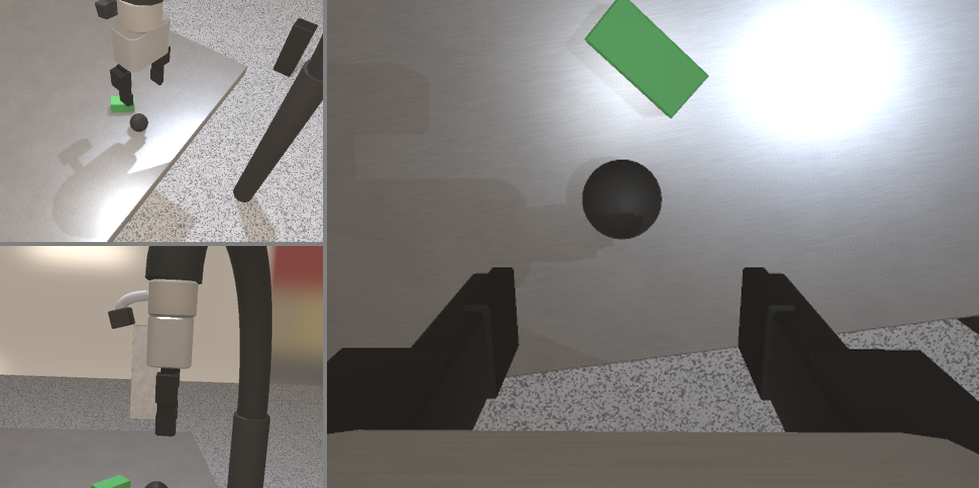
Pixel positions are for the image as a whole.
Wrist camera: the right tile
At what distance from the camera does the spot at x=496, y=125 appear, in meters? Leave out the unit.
0.241
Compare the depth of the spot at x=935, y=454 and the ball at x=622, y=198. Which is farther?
ball at x=622, y=198
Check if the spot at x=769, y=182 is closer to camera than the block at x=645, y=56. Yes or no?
No.
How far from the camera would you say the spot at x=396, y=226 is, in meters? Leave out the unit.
0.255
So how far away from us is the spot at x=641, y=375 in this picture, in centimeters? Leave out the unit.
117.4
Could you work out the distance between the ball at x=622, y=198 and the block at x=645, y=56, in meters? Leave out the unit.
0.064
